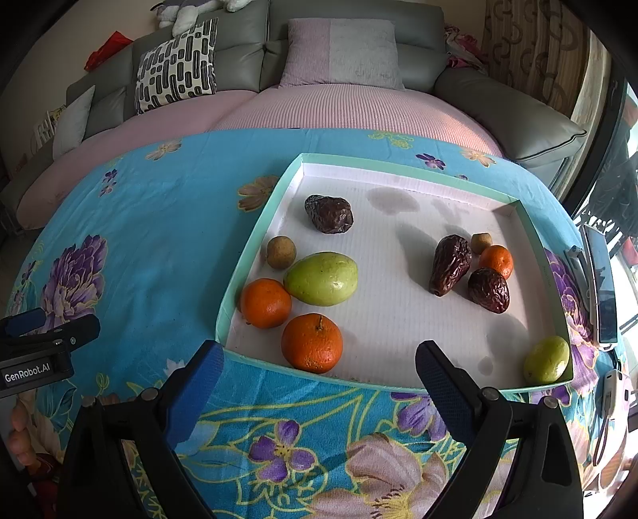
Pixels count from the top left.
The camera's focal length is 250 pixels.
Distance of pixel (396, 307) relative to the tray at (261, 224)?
About 0.131 metres
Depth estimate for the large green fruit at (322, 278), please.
About 0.161 metres
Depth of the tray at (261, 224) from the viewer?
About 0.203 metres
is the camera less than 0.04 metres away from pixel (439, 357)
No
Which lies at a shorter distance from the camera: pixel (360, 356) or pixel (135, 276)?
Pixel (360, 356)
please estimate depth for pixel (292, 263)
About 0.195 metres
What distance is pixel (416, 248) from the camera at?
About 0.215 metres
